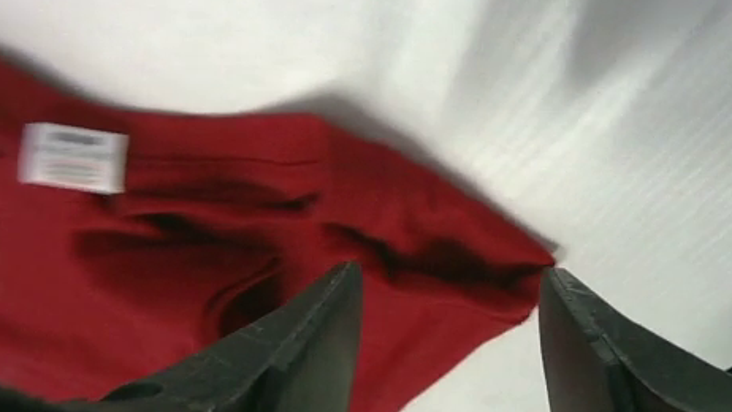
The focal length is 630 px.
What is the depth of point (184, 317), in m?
0.199
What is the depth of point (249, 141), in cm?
19.6
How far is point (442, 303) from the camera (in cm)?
21.3
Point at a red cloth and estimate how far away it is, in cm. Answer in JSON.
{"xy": [328, 202], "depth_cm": 18.8}
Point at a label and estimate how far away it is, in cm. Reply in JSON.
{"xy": [61, 157], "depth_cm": 19.3}
